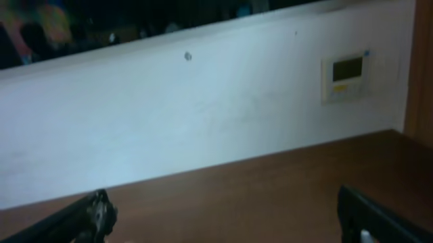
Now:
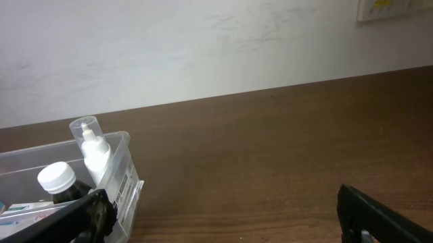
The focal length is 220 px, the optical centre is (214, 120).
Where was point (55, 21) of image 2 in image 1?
[53, 112]
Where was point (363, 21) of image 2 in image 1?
[327, 102]
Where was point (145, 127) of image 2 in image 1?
[141, 208]
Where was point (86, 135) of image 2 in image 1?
out of view
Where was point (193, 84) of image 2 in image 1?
[183, 158]
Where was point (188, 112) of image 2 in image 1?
[180, 188]
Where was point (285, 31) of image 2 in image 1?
[262, 111]
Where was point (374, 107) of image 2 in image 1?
[342, 182]
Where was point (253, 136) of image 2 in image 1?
[242, 218]
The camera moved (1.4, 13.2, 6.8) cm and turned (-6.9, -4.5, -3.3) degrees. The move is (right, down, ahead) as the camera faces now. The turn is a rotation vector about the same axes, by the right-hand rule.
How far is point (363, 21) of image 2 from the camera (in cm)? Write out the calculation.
Match in image 1: (327, 102)
Lens distortion: small
Without the rotation = (327, 102) rotated by (6.9, 4.5, 3.3) degrees = (354, 81)
Parallax in y = 81 - 21 = 60 px
Pixels from centre = 81 - 120 = -39 px
Depth = (focal length * move down - pixels from centre * move ahead) / parallax = (220 * 13.2 - (-39) * 6.8) / 60 = (2904 - (-265.2)) / 60 = 3169.2 / 60 = 52.8 cm
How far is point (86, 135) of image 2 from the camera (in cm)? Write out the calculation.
Match in image 1: out of view, so can't triangulate
Depth by eye ≈ 25.2 cm
